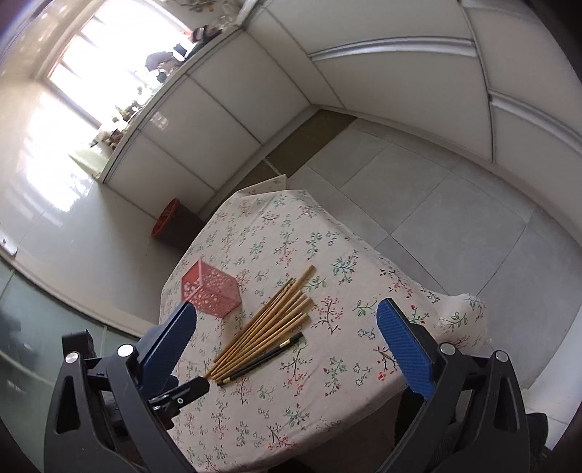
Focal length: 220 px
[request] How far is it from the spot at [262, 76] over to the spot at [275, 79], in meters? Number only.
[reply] 0.078
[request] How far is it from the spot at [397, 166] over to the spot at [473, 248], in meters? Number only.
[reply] 0.393
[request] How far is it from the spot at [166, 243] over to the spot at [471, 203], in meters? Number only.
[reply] 1.445
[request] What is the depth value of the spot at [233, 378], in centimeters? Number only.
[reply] 34.0
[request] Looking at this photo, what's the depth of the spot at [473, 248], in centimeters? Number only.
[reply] 40.8
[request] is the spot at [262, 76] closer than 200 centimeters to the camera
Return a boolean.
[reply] true
